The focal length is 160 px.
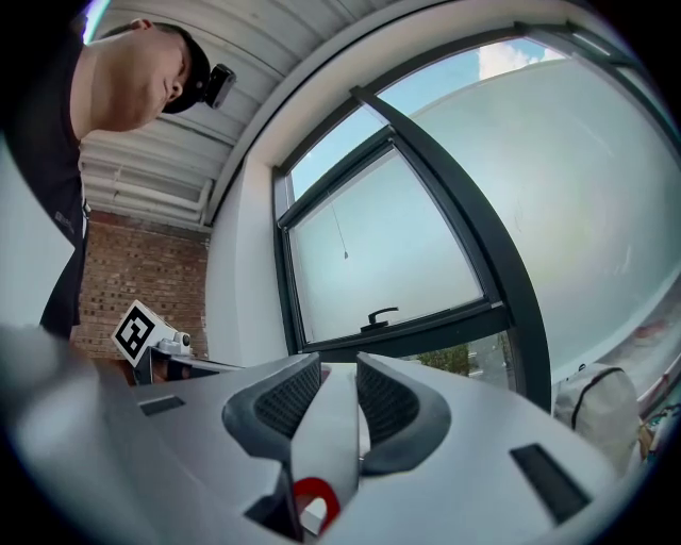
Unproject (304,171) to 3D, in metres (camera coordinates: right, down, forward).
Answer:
(-0.295, -0.864, 1.199)

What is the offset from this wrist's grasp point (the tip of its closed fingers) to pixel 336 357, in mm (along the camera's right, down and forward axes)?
(-7, 301, 538)

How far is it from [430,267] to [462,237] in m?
0.15

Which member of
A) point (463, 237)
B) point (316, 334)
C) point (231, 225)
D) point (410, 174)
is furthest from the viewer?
point (231, 225)

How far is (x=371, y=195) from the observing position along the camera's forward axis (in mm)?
720

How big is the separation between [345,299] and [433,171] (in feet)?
2.07

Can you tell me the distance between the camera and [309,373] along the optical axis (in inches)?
3.51

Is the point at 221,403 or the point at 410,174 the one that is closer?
the point at 221,403

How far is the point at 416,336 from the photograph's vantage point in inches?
18.45

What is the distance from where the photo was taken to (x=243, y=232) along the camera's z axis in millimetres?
834

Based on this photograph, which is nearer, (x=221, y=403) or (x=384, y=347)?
(x=221, y=403)

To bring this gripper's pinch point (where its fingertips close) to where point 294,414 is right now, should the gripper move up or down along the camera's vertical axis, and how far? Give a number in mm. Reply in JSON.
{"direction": "down", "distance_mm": 25}

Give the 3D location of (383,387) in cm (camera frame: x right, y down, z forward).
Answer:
(2.2, 5.8, 7.1)

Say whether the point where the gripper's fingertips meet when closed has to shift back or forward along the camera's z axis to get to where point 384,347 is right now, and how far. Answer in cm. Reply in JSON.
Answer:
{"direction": "forward", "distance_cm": 42.1}

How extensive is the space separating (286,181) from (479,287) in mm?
1564

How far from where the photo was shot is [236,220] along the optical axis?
843 mm

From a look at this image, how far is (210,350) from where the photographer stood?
1087 mm

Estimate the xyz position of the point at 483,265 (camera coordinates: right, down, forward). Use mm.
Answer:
(404, -26, 363)

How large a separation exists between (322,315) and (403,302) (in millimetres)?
419

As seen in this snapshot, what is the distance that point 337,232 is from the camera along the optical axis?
0.82 meters

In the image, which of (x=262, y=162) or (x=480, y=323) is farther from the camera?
(x=262, y=162)

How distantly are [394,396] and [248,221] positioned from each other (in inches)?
42.87

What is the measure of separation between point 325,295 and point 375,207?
49.9 cm

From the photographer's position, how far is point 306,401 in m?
0.09

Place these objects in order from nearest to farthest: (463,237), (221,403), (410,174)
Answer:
(221,403) → (463,237) → (410,174)

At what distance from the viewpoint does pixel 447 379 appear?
58 mm

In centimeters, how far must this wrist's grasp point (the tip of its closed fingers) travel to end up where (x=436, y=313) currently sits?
48.0
